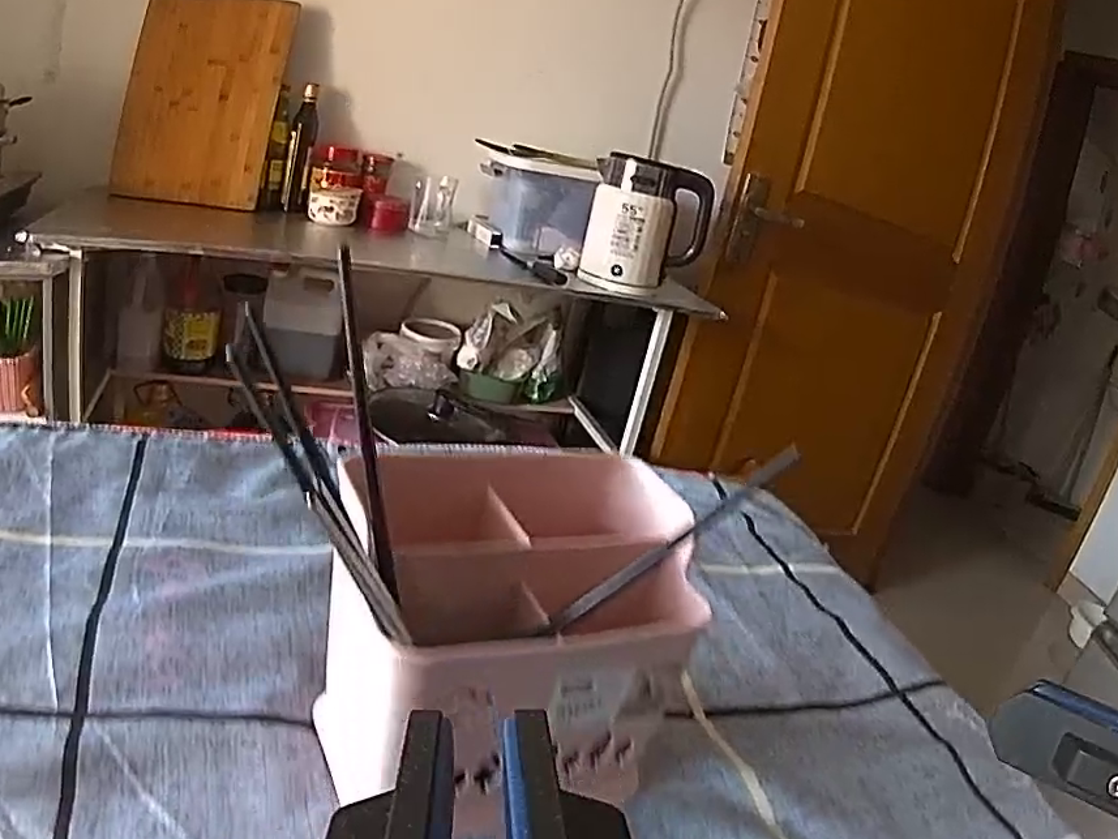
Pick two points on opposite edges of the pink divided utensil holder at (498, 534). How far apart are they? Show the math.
Real size: about 17.4 cm
Opposite edges: (491, 831), (539, 452)
Apparent size = sqrt((539 - 491)^2 + (831 - 452)^2) = 382 px
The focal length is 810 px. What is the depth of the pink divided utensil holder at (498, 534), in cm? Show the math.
Distance from the camera = focal length * real size / apparent size = 810 * 17.4 / 382 = 36.9 cm
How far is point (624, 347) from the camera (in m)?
1.592
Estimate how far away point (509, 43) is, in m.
1.458
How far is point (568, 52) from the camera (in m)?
1.494
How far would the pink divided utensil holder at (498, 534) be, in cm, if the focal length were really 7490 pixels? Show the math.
Distance from the camera = focal length * real size / apparent size = 7490 * 17.4 / 382 = 341.2 cm
